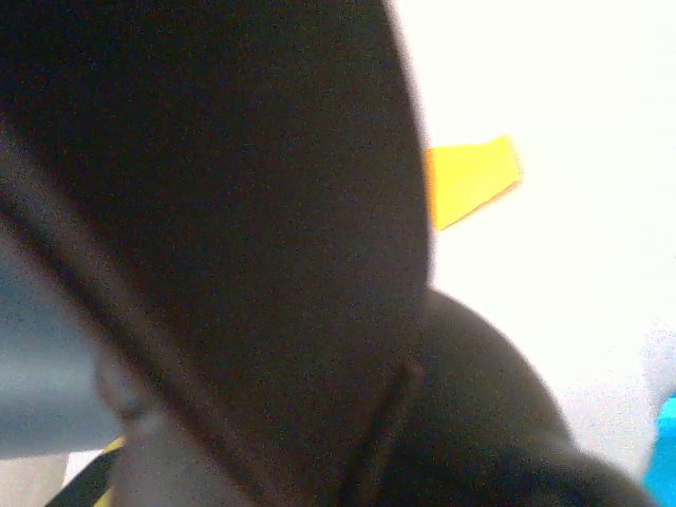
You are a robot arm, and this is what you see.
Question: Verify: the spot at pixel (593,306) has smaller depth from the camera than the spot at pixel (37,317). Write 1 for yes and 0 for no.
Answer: 1

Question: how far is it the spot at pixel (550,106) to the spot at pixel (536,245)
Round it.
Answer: 7 cm

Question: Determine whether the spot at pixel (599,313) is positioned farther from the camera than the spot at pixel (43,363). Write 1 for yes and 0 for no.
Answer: 0

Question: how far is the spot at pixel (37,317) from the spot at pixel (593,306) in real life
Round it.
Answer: 26 cm

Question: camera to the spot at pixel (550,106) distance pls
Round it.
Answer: 20 cm

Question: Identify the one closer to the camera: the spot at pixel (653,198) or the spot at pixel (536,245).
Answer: The spot at pixel (653,198)

